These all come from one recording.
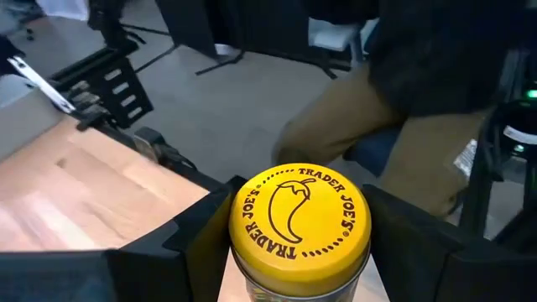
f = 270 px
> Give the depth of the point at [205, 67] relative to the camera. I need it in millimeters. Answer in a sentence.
I'd say 2544mm.
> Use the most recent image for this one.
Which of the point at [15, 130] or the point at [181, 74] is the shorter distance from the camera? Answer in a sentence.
That would be the point at [15, 130].
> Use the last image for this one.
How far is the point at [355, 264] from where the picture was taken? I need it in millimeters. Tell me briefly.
Depth: 81mm.
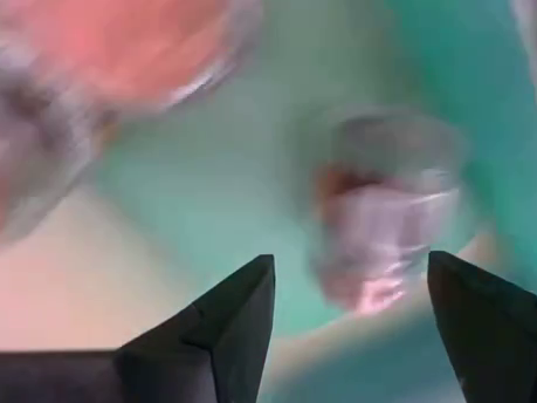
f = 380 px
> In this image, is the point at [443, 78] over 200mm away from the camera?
nope
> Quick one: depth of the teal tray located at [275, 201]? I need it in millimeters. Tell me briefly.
139mm from the camera.
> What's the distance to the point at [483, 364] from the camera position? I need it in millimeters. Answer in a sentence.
I'd estimate 71mm.
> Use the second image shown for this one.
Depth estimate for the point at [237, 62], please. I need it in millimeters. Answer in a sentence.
I'd say 111mm.
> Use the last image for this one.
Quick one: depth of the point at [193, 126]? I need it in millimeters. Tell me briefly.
Approximately 122mm.
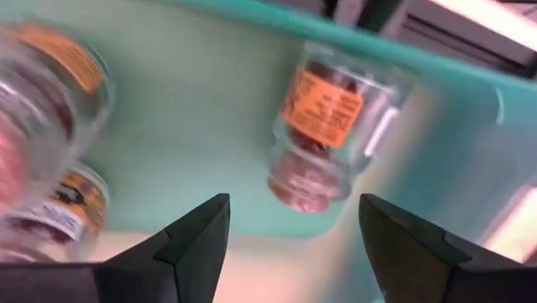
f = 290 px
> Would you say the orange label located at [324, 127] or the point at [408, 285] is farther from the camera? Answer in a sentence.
I think the orange label located at [324, 127].
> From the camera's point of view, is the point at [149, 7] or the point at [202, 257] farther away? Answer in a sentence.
The point at [149, 7], it's more distant.
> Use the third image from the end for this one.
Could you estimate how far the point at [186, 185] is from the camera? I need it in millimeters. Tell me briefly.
Roughly 403mm.
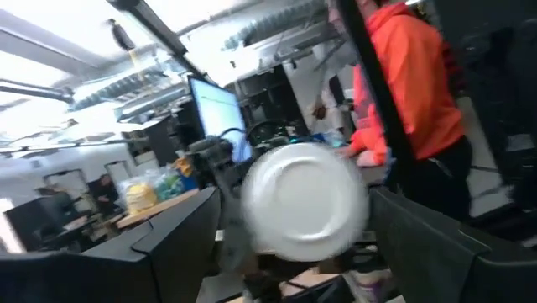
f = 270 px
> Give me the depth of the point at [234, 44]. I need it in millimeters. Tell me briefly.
Roughly 4348mm.
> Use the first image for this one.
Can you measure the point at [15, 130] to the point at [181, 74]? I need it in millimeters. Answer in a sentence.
I'd say 2135mm.
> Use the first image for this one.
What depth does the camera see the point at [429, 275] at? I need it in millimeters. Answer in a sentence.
I'd say 64mm.
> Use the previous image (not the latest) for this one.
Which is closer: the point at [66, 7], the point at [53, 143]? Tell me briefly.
Closer: the point at [53, 143]
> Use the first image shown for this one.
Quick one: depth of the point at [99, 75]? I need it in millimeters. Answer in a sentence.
I'd say 710mm.
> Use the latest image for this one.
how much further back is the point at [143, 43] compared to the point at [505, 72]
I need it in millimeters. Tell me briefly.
Estimated 3289mm.
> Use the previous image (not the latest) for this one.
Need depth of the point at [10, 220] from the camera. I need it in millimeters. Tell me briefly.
Somewhere near 89mm.
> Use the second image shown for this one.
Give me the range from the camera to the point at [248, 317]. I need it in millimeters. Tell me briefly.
Estimated at 83mm.
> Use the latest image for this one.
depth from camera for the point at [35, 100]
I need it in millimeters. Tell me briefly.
Looks like 4051mm.
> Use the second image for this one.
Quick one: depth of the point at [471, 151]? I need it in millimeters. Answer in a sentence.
I'd say 123mm.
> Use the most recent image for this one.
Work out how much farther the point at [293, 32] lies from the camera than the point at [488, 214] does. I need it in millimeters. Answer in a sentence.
My estimate is 4086mm.
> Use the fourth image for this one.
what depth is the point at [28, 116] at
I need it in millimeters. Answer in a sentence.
I'd say 4247mm.
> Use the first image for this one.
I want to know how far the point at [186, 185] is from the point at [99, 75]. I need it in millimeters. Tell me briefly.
roughly 514mm
